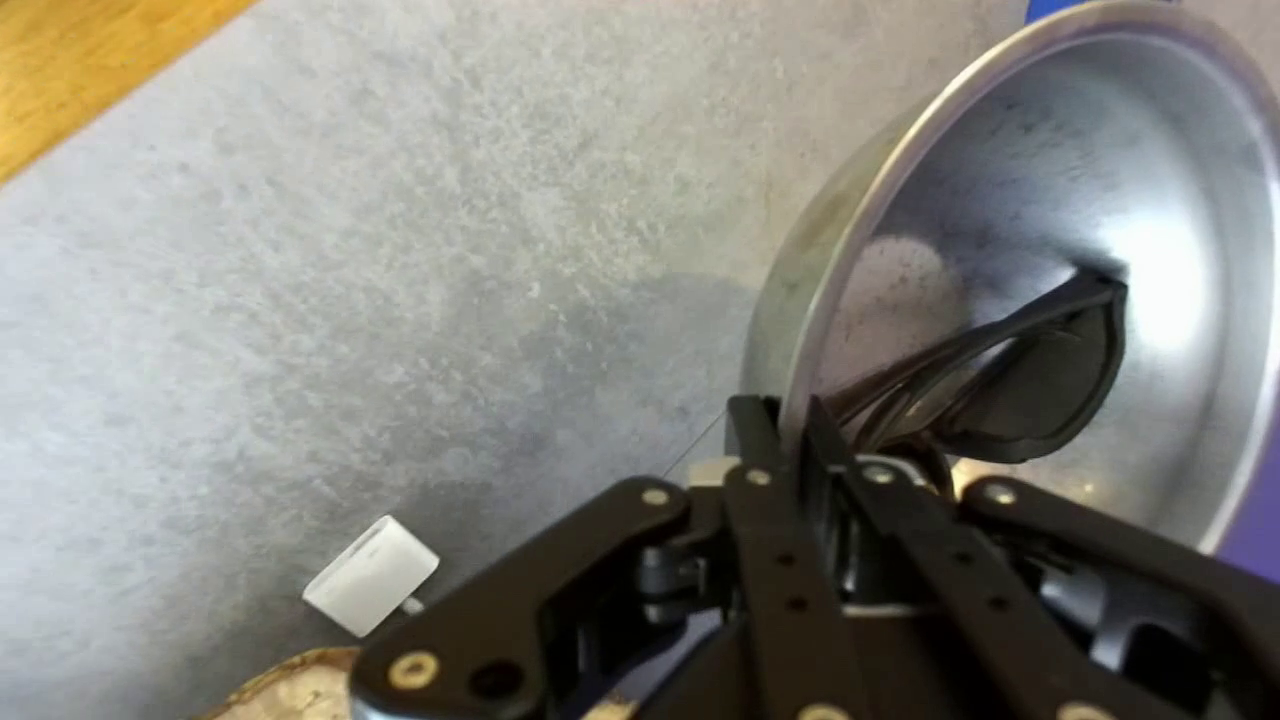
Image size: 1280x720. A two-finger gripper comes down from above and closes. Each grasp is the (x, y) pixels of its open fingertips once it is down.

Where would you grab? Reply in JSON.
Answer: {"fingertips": [[307, 674], [442, 477]]}

